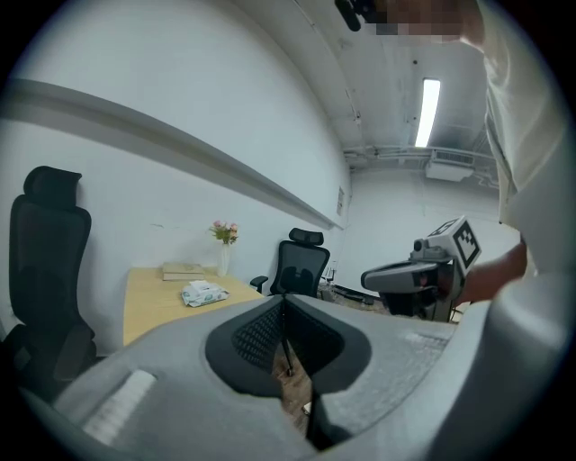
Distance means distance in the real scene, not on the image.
The vector from the spot at pixel (284, 248) to the spot at pixel (293, 190) has a length of 0.6 metres.
The vector from the spot at pixel (407, 224) to the spot at pixel (238, 142) has a length of 3.5 metres.
The vector from the spot at pixel (304, 207) to the spot at pixel (346, 155) has a length of 2.0 metres.
Measured from the camera, the closer of the spot at pixel (293, 190) and the spot at pixel (238, 142) is the spot at pixel (238, 142).
The spot at pixel (304, 207) and the spot at pixel (284, 248) differ in depth, and the closer of them is the spot at pixel (284, 248).
